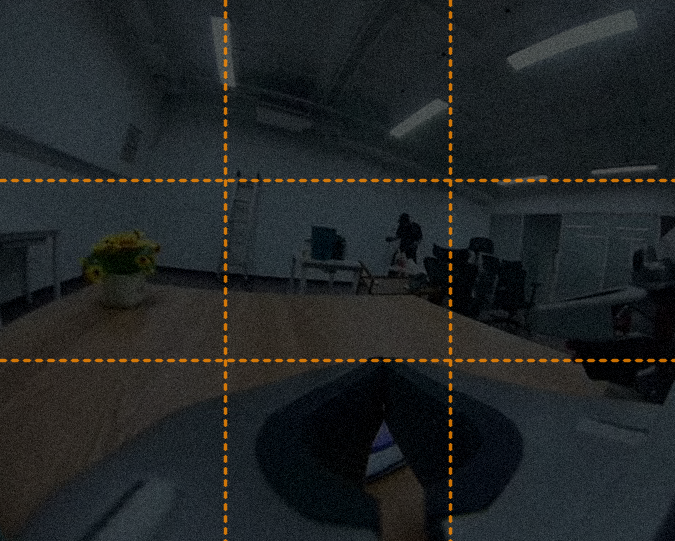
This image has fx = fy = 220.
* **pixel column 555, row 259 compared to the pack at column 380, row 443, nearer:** the pack at column 380, row 443
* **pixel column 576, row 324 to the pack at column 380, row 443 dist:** 0.20 m
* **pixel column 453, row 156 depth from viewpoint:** 3.96 m
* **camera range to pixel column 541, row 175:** 3.01 m
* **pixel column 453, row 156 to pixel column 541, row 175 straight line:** 1.99 m
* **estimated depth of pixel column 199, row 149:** 3.27 m
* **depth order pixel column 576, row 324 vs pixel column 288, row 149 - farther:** pixel column 288, row 149
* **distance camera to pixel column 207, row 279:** 3.40 m
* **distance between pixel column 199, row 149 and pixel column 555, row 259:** 7.74 m
